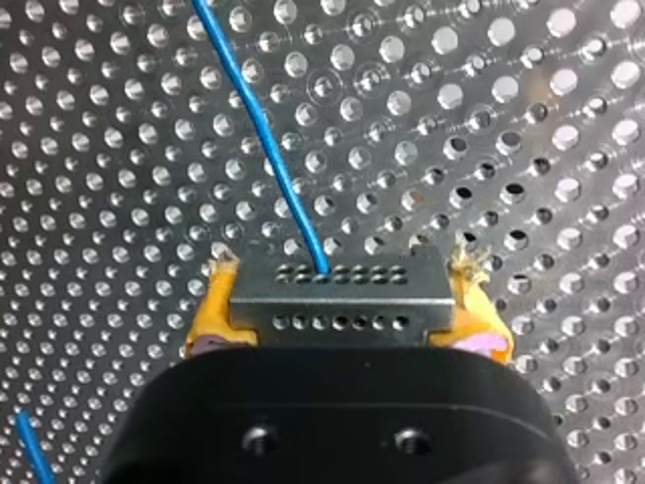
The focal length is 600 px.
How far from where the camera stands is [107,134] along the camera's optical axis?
29.2 centimetres

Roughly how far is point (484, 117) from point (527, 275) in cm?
6.9

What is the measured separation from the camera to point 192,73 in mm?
262

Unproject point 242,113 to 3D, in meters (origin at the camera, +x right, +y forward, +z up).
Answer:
(-0.034, 0.262, 0.055)

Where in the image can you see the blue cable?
[259, 126]

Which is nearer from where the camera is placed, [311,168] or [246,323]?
[246,323]

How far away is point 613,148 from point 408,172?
0.253 ft

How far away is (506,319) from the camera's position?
261 millimetres

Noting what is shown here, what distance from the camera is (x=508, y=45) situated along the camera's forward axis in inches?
8.49

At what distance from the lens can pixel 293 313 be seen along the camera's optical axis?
0.12 m

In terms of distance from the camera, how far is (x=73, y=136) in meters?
0.30

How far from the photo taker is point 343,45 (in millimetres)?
235

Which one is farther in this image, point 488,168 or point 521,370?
point 521,370

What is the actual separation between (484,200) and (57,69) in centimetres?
20.3

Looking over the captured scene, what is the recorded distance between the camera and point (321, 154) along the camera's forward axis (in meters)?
0.26

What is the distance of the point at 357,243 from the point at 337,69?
0.08m

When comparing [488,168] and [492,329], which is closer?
[492,329]

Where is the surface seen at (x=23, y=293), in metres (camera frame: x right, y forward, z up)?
(-0.177, 0.363, -0.030)
